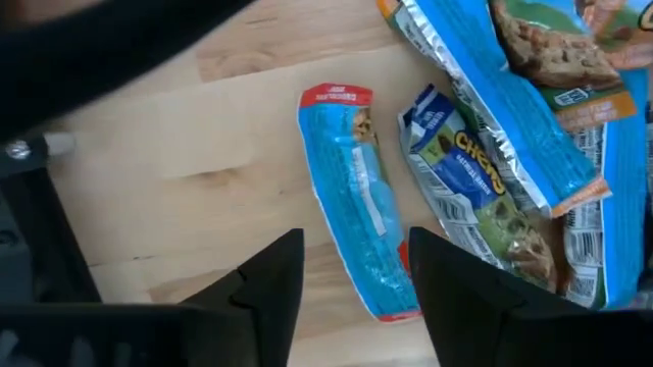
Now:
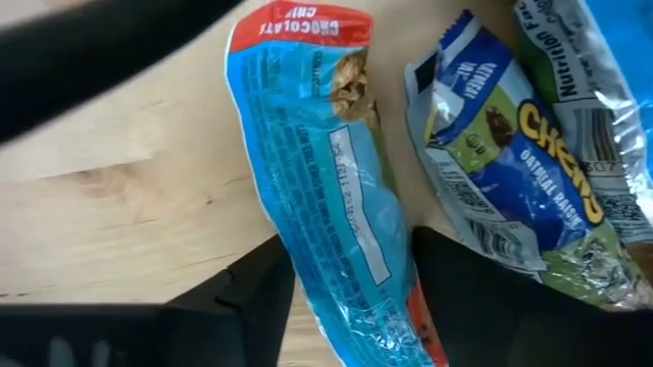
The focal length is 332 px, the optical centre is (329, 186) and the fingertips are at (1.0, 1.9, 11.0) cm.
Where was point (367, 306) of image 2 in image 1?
[374, 248]
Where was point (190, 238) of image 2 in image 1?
[267, 215]
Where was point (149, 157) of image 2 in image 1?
[247, 164]
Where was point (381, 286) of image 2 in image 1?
[381, 237]
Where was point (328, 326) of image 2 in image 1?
[350, 266]
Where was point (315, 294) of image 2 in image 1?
[343, 243]
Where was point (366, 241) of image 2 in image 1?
[371, 209]
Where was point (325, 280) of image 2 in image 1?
[349, 233]
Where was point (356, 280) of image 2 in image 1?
[367, 232]
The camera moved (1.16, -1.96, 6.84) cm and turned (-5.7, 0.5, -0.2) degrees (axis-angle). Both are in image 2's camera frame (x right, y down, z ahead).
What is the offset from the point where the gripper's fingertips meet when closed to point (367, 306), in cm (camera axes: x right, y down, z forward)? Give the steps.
In image 1: (374, 248)
Lens distortion: small
Without the rotation = (374, 248) rotated by (5.7, -0.5, 0.2) degrees = (370, 214)
Disparity in y = 214 - 306 = -92 px
Pixels from centre = 214 - 186 = 28 px
Depth = (focal length * move down - pixels from centre * move ahead) / disparity = (332 * (-1.96) - 28 * 6.84) / (-92) = (-650.72 - 191.52) / (-92) = -842.24 / (-92) = 9.2 cm
Right of the camera = (x - centre x) * depth / focal length = (367 - 329) * 9.2 / 332 = 1.1 cm
Down from the camera = (y - centre y) * depth / focal length = (306 - 186) * 9.2 / 332 = 3.3 cm
From the fingertips = (right, down, depth) - fingertips = (1.1, 3.3, 9.2) - (1.0, 1.9, 11.0) = (0.1, 1.4, -1.8) cm
Is that point where the fingertips would close? yes
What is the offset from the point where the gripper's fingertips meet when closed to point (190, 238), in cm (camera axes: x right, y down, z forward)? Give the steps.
In image 1: (267, 215)
Lens distortion: small
Without the rotation = (267, 215) rotated by (5.7, -0.5, 0.2) degrees = (264, 182)
Disparity in x = 264 - 190 = 74 px
Pixels from centre = 264 - 329 = -65 px
Depth = (focal length * move right - pixels from centre * move ahead) / disparity = (332 * 1.16 - (-65) * 6.84) / 74 = (385.12 - (-444.6)) / 74 = 829.72 / 74 = 11.2 cm
Right of the camera = (x - centre x) * depth / focal length = (190 - 329) * 11.2 / 332 = -4.7 cm
Down from the camera = (y - centre y) * depth / focal length = (238 - 186) * 11.2 / 332 = 1.8 cm
From the fingertips = (right, down, depth) - fingertips = (-4.7, 1.8, 11.2) - (1.0, 1.9, 11.0) = (-5.7, -0.1, 0.2) cm
Is that point where the fingertips would close? no
